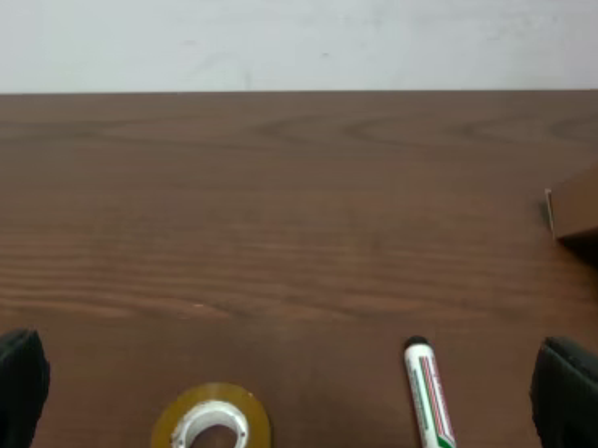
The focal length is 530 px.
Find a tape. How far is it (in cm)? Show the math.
Pixel: (213, 403)
Edges: (155, 424), (268, 424)
Apparent size = 268 − 155 = 113 px
Actual size ≈ 5.3 cm
Distance from the camera = focal length × actual size / apparent size = 530 × 5.3 / 113 = 24.9 cm
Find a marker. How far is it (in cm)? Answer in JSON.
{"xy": [421, 368], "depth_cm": 26.9}
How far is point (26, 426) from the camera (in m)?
0.09
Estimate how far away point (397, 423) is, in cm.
26.1
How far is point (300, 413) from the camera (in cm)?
26.7
